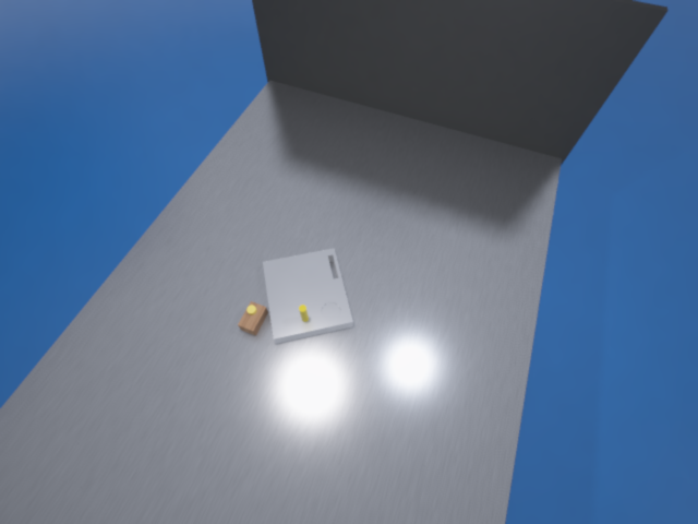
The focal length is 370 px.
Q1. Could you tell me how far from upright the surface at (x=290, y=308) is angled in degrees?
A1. 90

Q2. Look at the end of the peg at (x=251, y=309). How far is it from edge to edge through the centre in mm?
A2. 21

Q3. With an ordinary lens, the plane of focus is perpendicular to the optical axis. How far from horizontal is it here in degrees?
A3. 30

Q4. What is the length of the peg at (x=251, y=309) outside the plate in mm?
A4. 12

